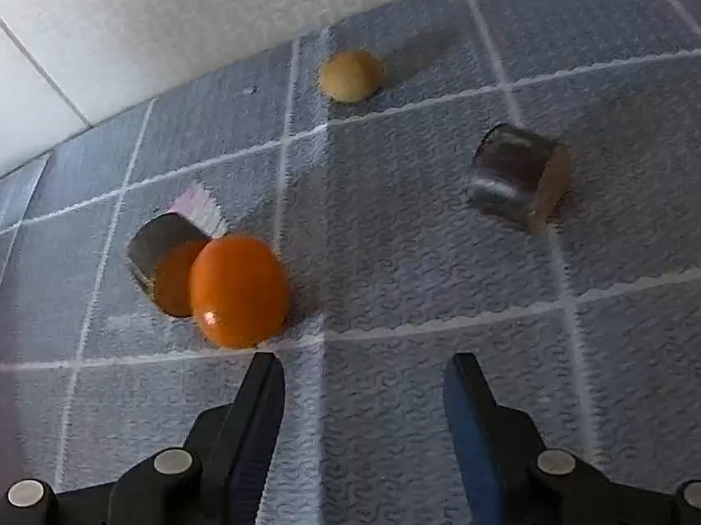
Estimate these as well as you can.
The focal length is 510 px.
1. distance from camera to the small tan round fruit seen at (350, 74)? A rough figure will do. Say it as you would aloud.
Twenty-two centimetres.
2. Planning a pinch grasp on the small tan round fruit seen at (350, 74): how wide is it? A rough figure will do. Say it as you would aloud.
Three centimetres.
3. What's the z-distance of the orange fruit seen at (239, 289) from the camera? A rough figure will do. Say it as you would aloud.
Sixteen centimetres.
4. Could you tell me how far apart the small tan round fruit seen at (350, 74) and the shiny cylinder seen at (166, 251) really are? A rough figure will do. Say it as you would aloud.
Eleven centimetres.
